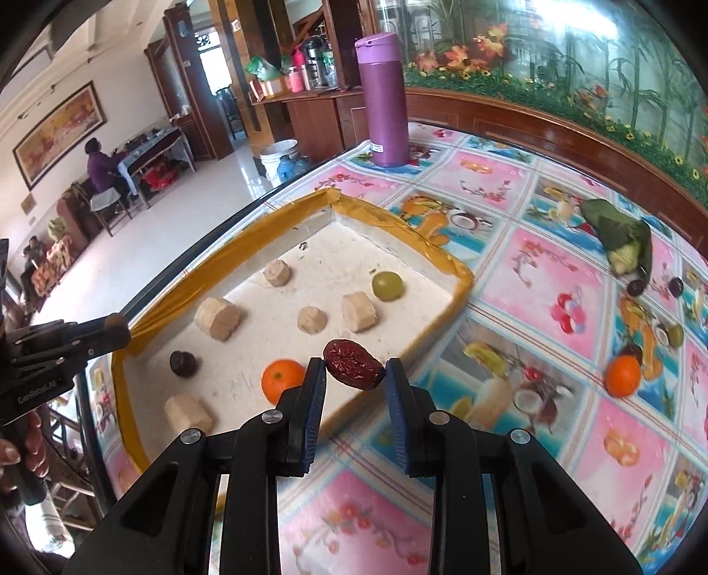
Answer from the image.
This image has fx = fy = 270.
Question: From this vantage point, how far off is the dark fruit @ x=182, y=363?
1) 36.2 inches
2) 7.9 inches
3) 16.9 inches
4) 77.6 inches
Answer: 2

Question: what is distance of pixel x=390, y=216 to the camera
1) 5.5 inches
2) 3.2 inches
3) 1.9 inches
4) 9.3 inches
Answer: 4

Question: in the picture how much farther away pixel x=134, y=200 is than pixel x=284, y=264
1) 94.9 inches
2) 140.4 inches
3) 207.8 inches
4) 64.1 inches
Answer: 1

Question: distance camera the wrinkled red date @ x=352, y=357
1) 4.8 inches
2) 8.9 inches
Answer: 1

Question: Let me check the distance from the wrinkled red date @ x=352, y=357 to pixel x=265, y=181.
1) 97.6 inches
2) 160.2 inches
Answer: 1

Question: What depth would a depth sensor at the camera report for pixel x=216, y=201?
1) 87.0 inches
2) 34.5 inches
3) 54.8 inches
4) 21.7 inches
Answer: 1

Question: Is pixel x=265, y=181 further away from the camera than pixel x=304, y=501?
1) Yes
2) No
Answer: 1

